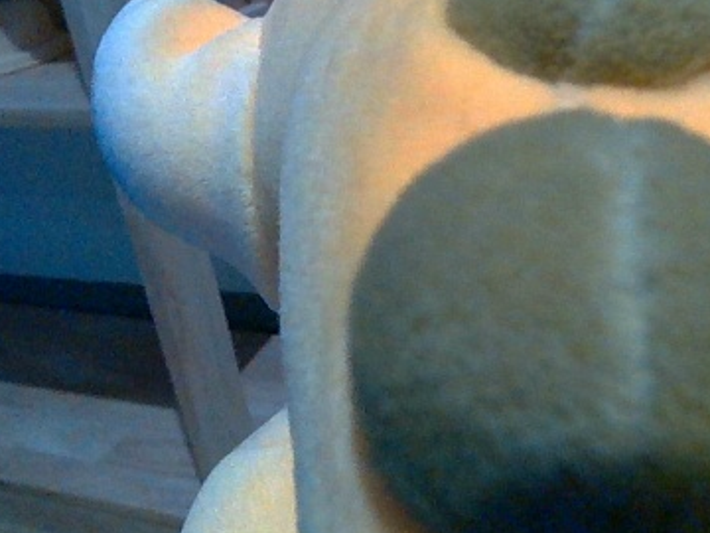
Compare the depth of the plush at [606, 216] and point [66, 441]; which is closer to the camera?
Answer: the plush at [606, 216]
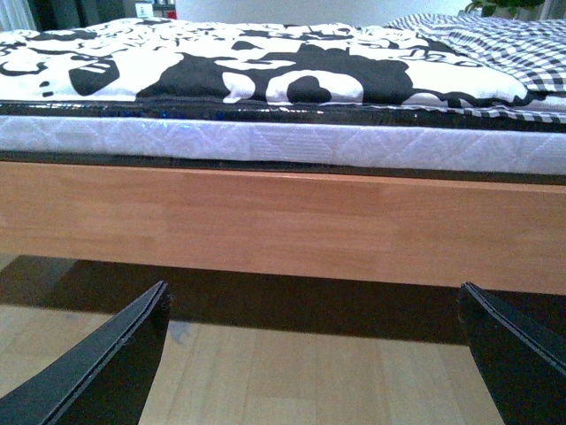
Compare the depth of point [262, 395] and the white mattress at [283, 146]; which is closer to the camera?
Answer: the white mattress at [283, 146]
